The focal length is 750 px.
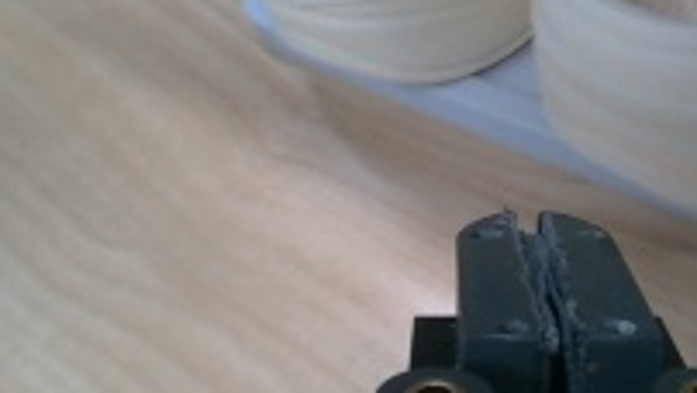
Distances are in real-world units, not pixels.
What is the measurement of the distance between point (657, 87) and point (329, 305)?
0.326 feet

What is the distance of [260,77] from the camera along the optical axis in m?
0.250

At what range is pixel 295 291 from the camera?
7.81 inches

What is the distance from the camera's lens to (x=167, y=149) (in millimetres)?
246

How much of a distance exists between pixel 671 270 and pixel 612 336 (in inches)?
4.22

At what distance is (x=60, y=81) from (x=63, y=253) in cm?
7.8

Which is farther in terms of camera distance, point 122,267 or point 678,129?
point 122,267

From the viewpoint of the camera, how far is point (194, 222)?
22.4cm

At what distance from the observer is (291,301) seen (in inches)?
7.75

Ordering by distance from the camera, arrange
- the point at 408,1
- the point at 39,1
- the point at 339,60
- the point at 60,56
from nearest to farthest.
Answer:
the point at 408,1 → the point at 339,60 → the point at 60,56 → the point at 39,1

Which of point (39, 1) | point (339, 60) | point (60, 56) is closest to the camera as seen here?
point (339, 60)

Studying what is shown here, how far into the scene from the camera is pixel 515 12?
191mm

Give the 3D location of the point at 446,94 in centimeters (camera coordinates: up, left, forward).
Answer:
(2.7, -2.7, 20.1)

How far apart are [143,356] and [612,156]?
0.428 ft

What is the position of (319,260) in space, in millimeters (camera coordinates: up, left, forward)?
(-17, 7, 201)

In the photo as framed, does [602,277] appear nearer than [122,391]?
Yes

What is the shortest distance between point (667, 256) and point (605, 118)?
4.4 centimetres

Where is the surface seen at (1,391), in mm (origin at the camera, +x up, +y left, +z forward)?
(-53, 92, 215)

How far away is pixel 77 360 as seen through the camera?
0.695 ft

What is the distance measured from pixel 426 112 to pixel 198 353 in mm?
90

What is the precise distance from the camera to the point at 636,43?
0.126 m

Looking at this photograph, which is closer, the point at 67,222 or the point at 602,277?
the point at 602,277

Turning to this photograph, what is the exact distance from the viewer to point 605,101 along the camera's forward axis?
138 millimetres
